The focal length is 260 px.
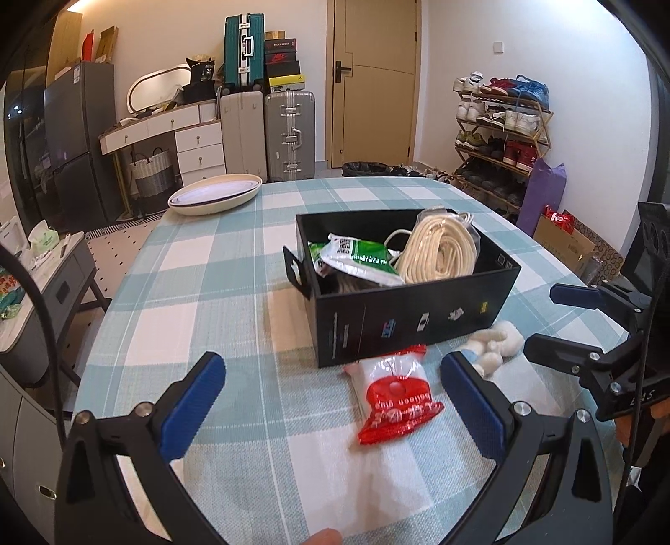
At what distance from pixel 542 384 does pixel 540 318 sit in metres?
0.098

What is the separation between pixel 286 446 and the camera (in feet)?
0.458

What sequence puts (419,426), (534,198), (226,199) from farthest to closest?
(534,198) → (226,199) → (419,426)

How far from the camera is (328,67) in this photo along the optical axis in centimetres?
167.3

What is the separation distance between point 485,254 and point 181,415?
0.259 m

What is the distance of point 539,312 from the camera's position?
0.780 ft

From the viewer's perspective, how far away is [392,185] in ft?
1.834

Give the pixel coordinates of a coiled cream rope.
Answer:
(439, 247)

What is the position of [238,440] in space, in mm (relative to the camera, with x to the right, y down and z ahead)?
(-64, 108, 139)

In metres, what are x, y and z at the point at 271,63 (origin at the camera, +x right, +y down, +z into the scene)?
(-0.442, -1.522, 1.312)

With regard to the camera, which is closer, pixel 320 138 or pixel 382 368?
pixel 382 368

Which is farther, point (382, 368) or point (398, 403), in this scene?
point (382, 368)

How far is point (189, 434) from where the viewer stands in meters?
0.068

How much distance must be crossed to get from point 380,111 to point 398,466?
2597mm

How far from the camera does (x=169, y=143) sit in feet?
5.088

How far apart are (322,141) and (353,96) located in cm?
52.5

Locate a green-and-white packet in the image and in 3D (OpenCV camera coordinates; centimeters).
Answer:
(360, 258), at (2.0, -1.5, 19.1)

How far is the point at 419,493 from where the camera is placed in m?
0.112

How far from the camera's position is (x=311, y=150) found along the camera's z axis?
1684mm
